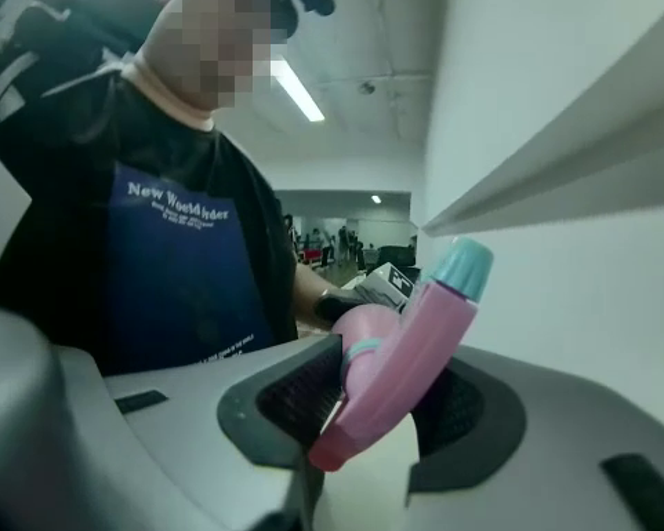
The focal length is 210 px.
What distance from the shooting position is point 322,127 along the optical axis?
357.0cm

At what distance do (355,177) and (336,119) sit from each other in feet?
3.566

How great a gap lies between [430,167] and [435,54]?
4.428 feet

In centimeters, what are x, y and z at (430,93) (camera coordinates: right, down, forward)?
(111.1, -204.6, 177.1)

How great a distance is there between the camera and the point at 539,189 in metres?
0.434

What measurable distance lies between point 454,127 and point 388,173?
8.300 feet

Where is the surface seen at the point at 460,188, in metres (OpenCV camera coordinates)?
(0.657, -0.391, 0.889)

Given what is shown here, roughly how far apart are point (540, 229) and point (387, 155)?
11.263 feet

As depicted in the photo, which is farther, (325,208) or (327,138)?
(325,208)

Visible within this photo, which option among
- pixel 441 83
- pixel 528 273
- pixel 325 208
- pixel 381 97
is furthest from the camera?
pixel 325 208

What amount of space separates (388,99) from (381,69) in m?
0.565

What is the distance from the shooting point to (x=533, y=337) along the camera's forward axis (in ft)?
1.524

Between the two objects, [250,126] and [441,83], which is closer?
[441,83]

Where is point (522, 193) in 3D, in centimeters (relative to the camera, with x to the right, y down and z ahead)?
(69.4, -24.7, 53.7)

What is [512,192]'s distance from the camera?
58.6 cm

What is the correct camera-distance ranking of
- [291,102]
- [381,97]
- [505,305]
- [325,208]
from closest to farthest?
1. [505,305]
2. [381,97]
3. [291,102]
4. [325,208]

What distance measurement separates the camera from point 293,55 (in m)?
1.678

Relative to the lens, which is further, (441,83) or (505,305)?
(441,83)

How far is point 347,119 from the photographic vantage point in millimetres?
2911

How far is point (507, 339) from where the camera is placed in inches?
24.89

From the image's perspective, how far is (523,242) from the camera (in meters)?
0.556

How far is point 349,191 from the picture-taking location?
3.650m

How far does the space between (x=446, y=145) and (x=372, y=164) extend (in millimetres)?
2415
